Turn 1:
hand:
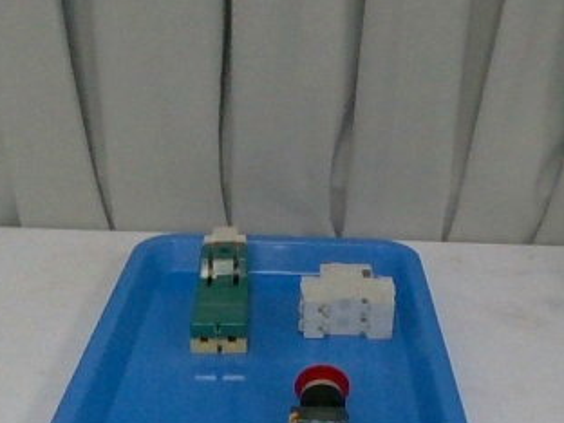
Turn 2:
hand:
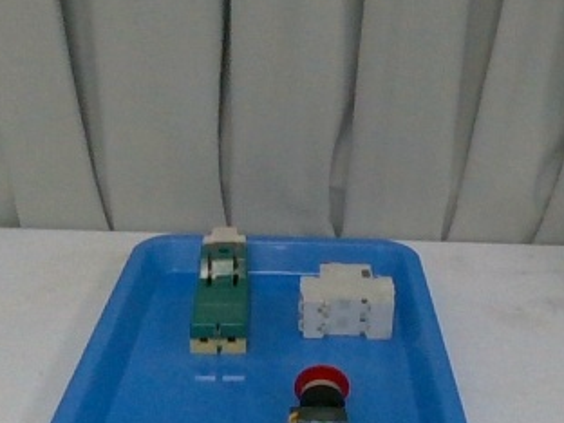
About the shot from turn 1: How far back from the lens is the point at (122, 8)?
Around 0.638 m.
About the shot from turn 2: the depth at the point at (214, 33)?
Around 0.649 m.
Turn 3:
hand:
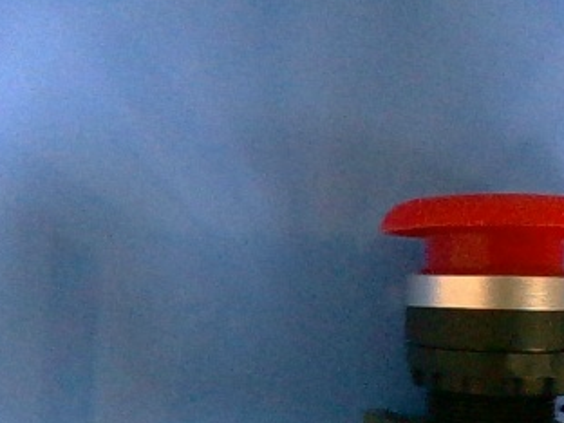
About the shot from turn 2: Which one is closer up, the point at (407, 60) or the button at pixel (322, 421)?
The button at pixel (322, 421).
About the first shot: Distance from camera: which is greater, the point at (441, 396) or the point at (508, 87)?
The point at (508, 87).
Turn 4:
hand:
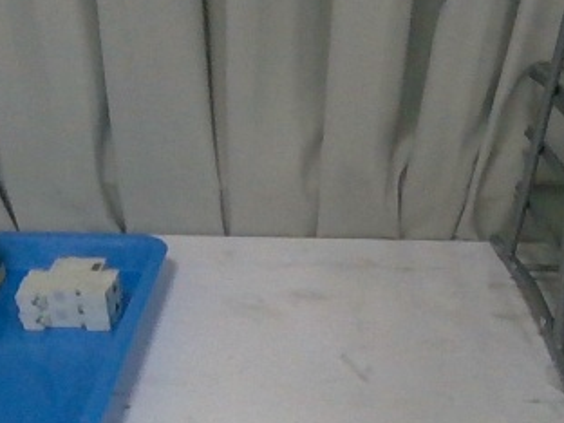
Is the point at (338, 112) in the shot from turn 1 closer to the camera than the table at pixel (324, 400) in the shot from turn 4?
Nope.
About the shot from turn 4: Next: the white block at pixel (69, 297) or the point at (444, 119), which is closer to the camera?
The white block at pixel (69, 297).
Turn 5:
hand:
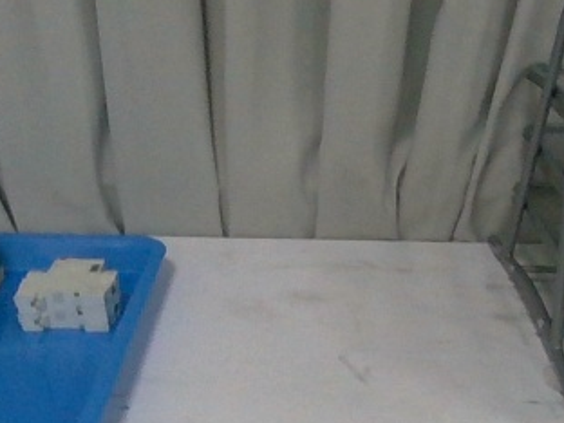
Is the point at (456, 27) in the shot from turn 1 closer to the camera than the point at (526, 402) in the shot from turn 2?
Nope.
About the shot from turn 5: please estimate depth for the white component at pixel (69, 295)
Around 0.583 m.
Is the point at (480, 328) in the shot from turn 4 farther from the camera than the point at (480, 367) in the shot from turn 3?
Yep.
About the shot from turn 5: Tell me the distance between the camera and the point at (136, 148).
Around 0.708 m.
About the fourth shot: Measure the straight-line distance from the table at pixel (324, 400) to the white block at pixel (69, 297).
Around 0.223 m.
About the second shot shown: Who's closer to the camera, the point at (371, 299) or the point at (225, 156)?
The point at (371, 299).
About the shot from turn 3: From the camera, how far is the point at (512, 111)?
Around 0.145 m.
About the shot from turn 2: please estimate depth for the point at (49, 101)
Around 0.683 m.
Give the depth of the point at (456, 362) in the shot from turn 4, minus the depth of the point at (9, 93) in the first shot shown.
-0.121 m.
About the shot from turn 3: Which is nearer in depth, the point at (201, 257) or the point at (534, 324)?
The point at (534, 324).
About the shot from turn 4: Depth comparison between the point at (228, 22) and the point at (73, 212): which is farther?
The point at (73, 212).
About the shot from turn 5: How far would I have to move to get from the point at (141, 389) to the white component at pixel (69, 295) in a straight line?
Around 0.106 m.
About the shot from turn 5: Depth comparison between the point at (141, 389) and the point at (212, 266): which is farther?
The point at (212, 266).
